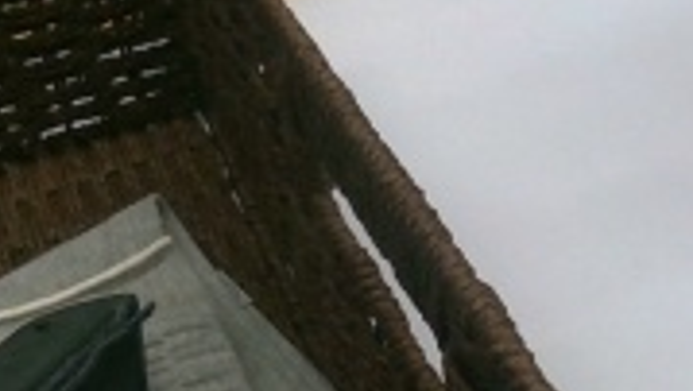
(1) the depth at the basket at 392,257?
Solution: It's 7.0 inches away.
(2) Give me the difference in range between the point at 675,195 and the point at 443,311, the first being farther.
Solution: That's about 7.0 inches.
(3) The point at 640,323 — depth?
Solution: The point at 640,323 sits about 11.5 inches away.
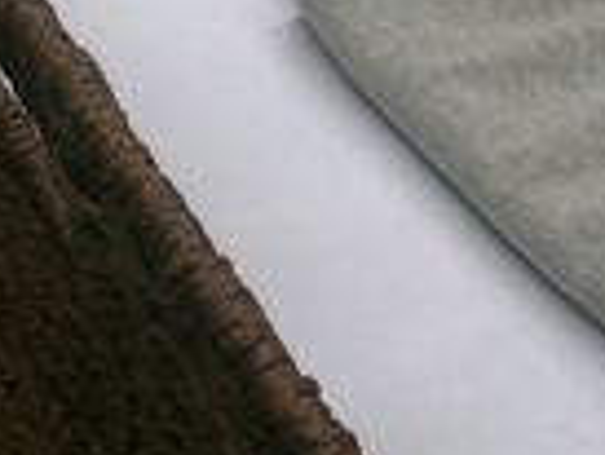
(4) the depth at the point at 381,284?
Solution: It's 11.0 inches away.
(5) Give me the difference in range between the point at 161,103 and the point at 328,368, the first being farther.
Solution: That's about 3.1 inches.
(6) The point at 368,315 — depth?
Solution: The point at 368,315 sits about 10.7 inches away.
